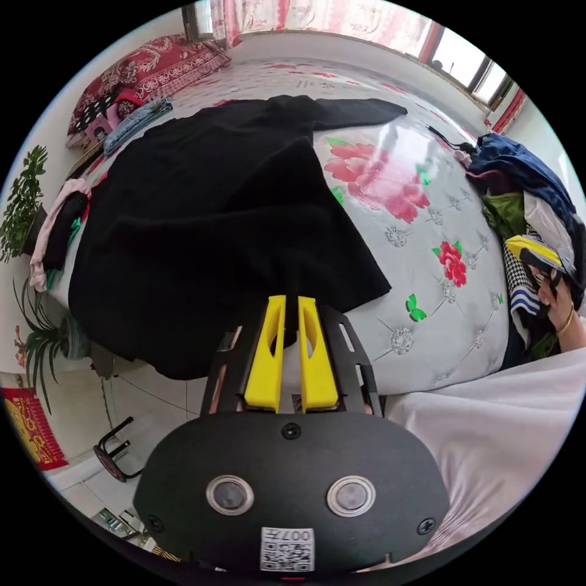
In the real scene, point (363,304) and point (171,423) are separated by 137.3 cm, point to point.
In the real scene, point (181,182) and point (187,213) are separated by 7.5 cm, point to point.
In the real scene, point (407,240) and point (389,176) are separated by 13.3 cm, point to point.
